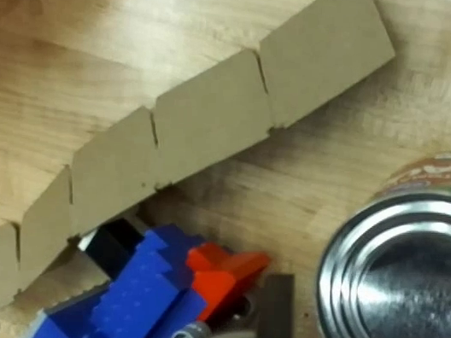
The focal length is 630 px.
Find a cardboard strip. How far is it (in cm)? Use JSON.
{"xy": [328, 46], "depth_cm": 22.5}
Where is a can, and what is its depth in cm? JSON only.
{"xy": [435, 292], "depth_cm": 17.5}
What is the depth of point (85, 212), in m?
0.263
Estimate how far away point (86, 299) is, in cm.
28.1
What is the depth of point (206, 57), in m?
0.256
